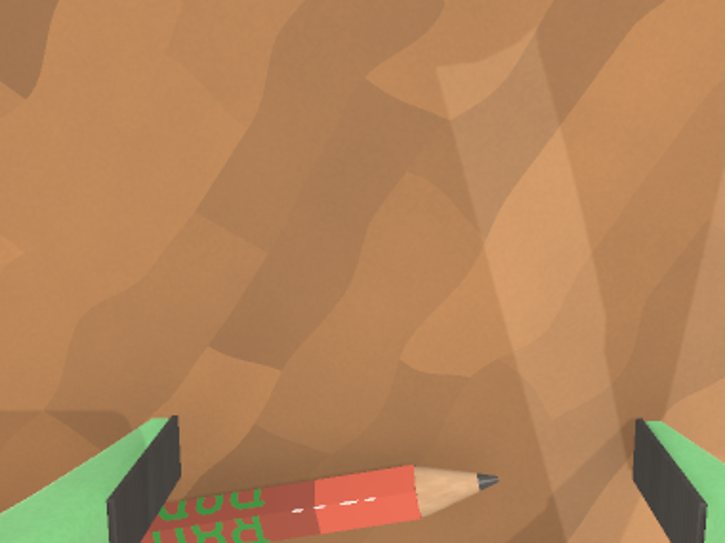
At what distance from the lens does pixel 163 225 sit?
0.437 feet

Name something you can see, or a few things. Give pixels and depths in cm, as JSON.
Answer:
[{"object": "pencil", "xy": [199, 524], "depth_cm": 13.5}]

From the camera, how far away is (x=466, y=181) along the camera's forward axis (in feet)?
0.415

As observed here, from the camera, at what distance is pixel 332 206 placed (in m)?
0.130

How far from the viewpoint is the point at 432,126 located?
0.125 m

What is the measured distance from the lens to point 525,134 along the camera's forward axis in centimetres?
12.4

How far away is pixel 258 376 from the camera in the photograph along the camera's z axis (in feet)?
0.454

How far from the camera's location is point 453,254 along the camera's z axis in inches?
5.10
